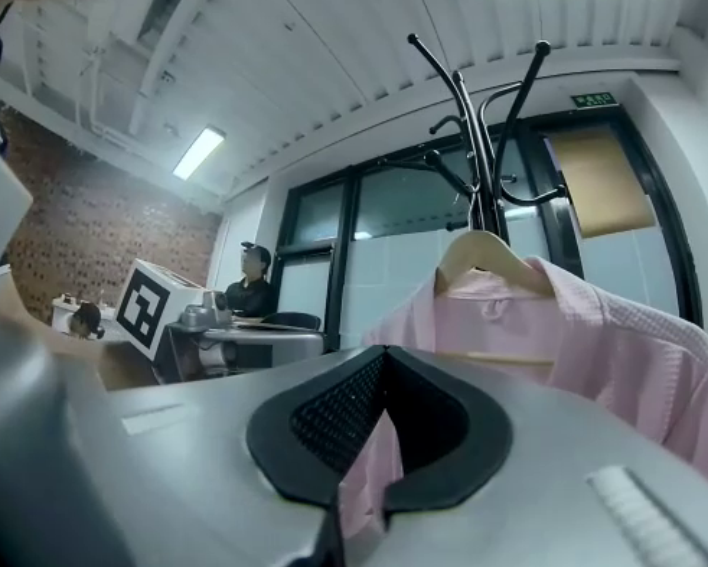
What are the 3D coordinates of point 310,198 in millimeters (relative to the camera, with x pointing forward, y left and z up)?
(2453, 533, 988)

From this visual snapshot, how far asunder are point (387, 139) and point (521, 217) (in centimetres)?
129.7

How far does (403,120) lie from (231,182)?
268.2 centimetres

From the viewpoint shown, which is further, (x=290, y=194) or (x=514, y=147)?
(x=290, y=194)

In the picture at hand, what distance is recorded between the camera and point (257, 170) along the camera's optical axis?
253.0 centimetres

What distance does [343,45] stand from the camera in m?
1.00

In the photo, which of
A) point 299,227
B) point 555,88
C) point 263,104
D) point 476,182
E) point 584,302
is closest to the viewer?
point 584,302

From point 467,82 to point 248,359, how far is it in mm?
1914

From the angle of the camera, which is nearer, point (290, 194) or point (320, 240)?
point (320, 240)

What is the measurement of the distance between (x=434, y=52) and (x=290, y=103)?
4.302 ft

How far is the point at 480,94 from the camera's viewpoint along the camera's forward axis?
1019 millimetres

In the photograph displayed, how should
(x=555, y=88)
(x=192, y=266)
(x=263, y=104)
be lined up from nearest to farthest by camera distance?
(x=555, y=88) < (x=263, y=104) < (x=192, y=266)

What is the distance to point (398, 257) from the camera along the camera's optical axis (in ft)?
5.33

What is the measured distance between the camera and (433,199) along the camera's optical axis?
156.2 cm

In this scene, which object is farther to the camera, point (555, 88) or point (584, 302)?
point (555, 88)

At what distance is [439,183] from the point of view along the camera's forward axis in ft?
5.09

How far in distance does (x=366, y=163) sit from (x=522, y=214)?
1500mm

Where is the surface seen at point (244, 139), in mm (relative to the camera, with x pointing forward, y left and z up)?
(2048, 1302, 1555)

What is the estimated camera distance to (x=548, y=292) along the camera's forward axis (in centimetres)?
15.0

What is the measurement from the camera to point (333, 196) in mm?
2219

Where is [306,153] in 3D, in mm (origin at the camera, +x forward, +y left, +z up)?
(1966, 521, 1286)

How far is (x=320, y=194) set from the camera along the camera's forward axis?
92.76 inches

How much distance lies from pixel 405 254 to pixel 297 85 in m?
1.69
